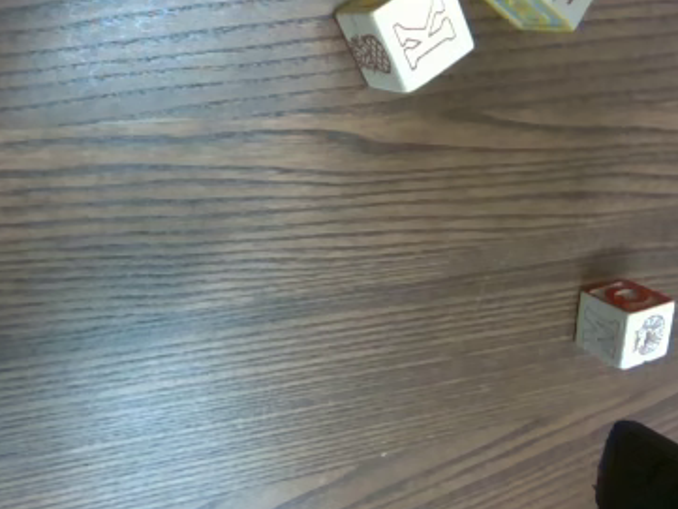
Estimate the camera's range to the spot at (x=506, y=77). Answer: Looking through the camera, the spot at (x=506, y=77) is about 10.2 in away.
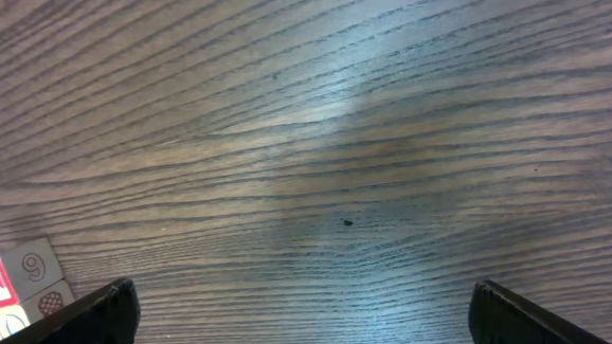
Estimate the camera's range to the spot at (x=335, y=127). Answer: Looking through the camera, the spot at (x=335, y=127) is about 6.6 in away.
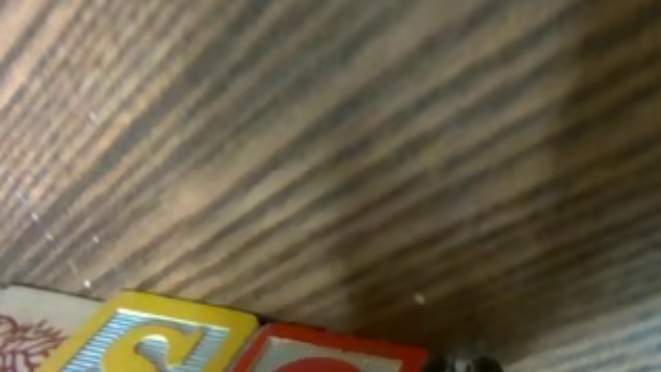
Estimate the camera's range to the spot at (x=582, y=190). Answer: Looking through the camera, the spot at (x=582, y=190) is about 3.0 in away.
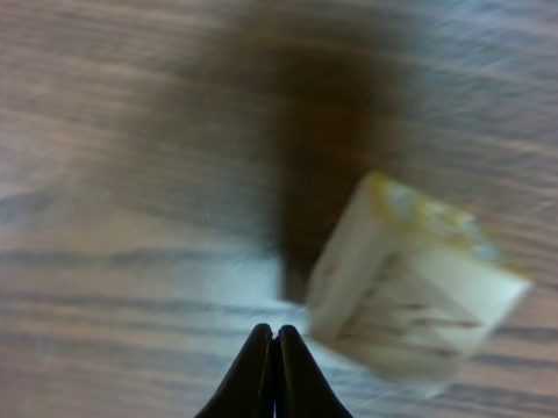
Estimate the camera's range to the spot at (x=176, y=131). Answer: Looking through the camera, the spot at (x=176, y=131) is about 3.8 in away.
